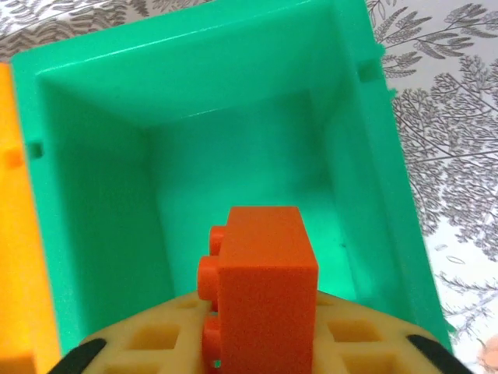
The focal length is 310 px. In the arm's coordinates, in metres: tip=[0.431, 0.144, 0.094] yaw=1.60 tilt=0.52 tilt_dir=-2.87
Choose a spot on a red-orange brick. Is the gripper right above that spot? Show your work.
Red-orange brick: at (264, 273)
Spot straight below the gripper: (255, 302)
Offset right in the picture ≈ 0.008 m
Offset up in the picture ≈ 0.018 m
Picture right, in the arm's axes = (cos(yaw), sin(yaw)) = (cos(1.60), sin(1.60)) = (-0.029, 1.000)
Picture up, in the arm's axes = (-sin(yaw), cos(yaw)) = (-1.000, -0.029)
Move = offset right × picture right + offset up × picture up = 0.008 × (-0.029, 1.000) + 0.018 × (-1.000, -0.029) = (-0.018, 0.007) m
Target = tip + move = (0.431, 0.144) + (-0.018, 0.007) = (0.413, 0.151) m
Length of the move = √((-0.018)² + 0.007²) = 0.019 m
Lined up (within 0.02 m)? 0.019 < 0.02, so yes
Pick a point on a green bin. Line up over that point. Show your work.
Green bin: at (101, 195)
Spot straight below the gripper: (255, 302)
Offset right in the picture ≈ -0.064 m
Offset up in the picture ≈ 0.035 m
Picture right, in the arm's axes = (cos(yaw), sin(yaw)) = (cos(1.60), sin(1.60)) = (-0.029, 1.000)
Picture up, in the arm's axes = (-sin(yaw), cos(yaw)) = (-1.000, -0.029)
Move = offset right × picture right + offset up × picture up = -0.064 × (-0.029, 1.000) + 0.035 × (-1.000, -0.029) = (-0.033, -0.065) m
Target = tip + move = (0.431, 0.144) + (-0.033, -0.065) = (0.398, 0.079) m
Length of the move = √((-0.033)² + (-0.065)²) = 0.073 m
Already lined up (within 0.02 m)? 0.073 ≥ 0.02, so no
